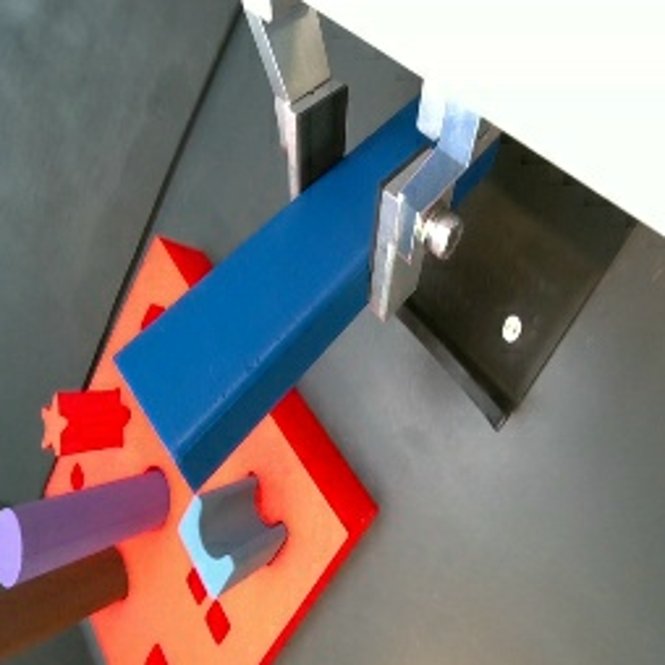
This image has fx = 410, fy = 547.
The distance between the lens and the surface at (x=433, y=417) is 26.7 centimeters.
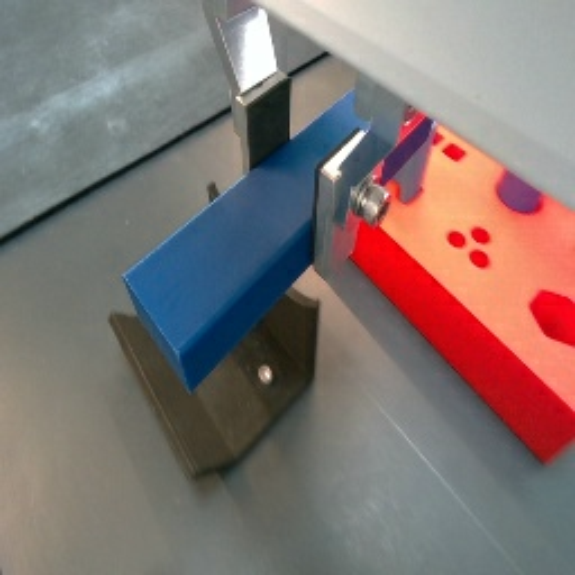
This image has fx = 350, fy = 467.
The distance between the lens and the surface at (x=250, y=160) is 14.9 centimeters.
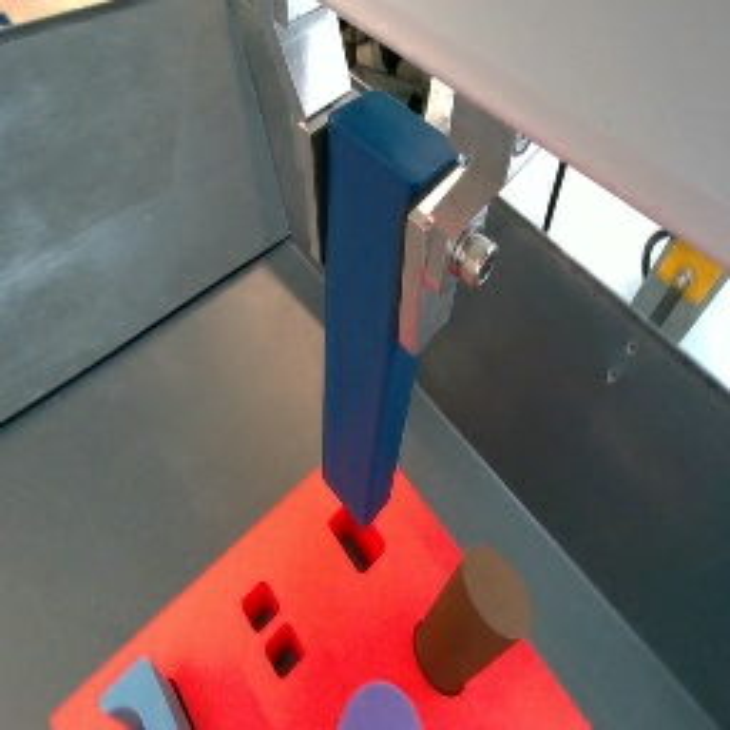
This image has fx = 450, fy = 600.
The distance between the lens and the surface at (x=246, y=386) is 40.5 centimeters.
